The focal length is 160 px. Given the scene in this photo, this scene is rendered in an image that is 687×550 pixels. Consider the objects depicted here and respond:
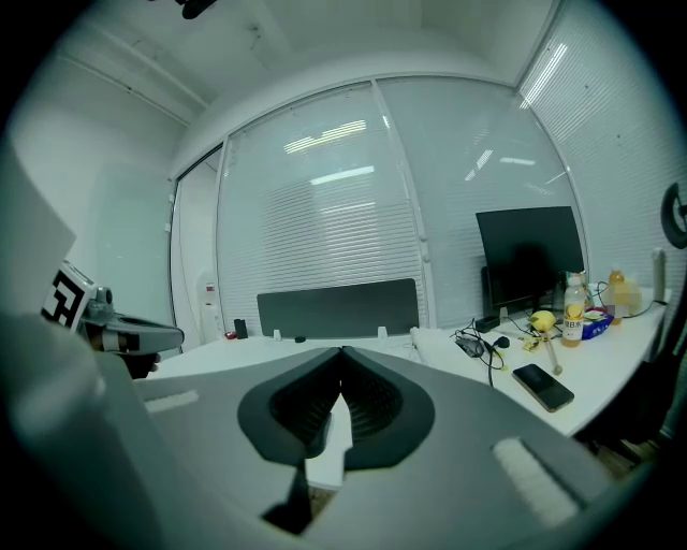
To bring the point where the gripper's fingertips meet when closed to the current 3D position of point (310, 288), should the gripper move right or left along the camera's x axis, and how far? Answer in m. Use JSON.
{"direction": "left", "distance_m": 0.152}

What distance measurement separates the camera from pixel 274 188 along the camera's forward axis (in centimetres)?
86.0

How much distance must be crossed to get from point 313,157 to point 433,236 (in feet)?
2.50

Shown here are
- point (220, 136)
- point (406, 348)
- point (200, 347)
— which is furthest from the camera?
point (220, 136)

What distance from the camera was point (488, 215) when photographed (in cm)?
47.3

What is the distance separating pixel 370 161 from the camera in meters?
0.73

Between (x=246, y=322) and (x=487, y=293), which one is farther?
(x=246, y=322)

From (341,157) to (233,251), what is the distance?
859 millimetres

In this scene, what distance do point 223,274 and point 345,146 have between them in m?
1.08

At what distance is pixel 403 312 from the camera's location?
649 millimetres

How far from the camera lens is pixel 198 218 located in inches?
66.17

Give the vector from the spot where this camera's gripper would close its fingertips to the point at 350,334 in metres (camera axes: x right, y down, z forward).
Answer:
(0.040, 0.247, 0.594)

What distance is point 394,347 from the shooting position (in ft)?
1.85

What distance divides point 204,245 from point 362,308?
2244 millimetres

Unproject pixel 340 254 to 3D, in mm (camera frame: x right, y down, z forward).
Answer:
(-11, -66, 754)

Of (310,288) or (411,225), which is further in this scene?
(310,288)

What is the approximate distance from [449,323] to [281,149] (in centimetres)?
135.1

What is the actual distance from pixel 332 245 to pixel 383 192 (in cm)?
35.2

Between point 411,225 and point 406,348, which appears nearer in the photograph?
point 406,348

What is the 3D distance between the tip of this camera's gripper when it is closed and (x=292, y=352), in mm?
639

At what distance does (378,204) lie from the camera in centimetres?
72.1

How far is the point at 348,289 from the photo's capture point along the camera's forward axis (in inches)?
27.72

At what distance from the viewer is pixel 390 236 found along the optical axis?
0.70 metres

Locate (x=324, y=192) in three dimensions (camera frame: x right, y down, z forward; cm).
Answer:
(-9.4, -38.7, 78.5)

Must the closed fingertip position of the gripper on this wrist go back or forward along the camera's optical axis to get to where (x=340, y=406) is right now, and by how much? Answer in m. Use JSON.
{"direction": "forward", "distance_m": 0.195}

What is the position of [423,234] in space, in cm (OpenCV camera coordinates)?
(35.4, -14.8, 66.5)

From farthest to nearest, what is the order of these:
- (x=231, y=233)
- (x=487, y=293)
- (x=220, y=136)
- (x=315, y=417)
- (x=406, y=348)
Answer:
(x=220, y=136) → (x=231, y=233) → (x=487, y=293) → (x=406, y=348) → (x=315, y=417)
